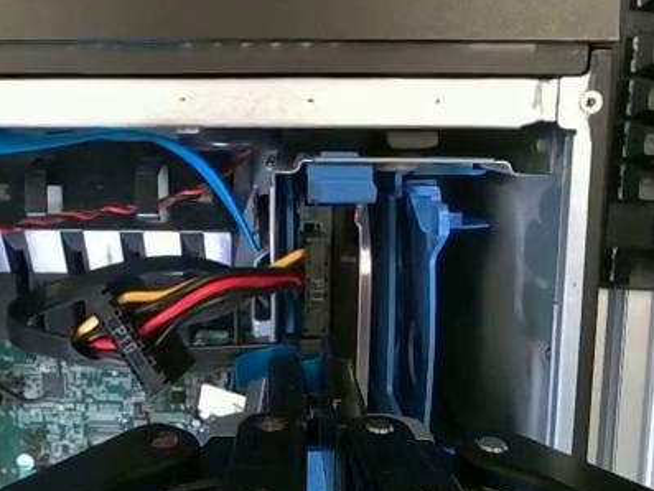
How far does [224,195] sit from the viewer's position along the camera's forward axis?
0.202 meters

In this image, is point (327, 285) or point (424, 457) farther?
point (327, 285)

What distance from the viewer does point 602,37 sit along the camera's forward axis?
142 millimetres

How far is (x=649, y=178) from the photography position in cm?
29.2

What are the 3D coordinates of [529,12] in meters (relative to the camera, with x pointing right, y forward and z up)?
(0.044, 0.141, 0.050)

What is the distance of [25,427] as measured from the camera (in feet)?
1.022

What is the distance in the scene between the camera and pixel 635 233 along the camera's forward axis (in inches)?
12.17

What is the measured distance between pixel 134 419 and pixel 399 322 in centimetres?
16.2

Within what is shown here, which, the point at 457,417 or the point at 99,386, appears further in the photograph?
the point at 99,386

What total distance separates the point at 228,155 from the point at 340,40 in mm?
76

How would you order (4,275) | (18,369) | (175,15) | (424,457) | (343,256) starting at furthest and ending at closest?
1. (18,369)
2. (4,275)
3. (343,256)
4. (175,15)
5. (424,457)

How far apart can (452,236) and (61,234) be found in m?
0.130

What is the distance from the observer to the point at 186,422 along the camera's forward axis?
12.43 inches

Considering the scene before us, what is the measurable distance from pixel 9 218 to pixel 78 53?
95mm

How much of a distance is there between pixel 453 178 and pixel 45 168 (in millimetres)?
130

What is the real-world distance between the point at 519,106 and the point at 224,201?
99 mm

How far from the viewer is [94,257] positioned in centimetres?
21.9

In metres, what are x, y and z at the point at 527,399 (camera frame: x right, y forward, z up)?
(0.053, 0.183, -0.041)

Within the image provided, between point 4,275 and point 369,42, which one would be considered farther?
point 4,275

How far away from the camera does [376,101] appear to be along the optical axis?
14.3 centimetres

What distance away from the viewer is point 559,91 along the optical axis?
14.5cm

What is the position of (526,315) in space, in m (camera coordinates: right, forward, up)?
(0.055, 0.188, -0.019)

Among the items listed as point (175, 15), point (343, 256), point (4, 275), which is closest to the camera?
point (175, 15)
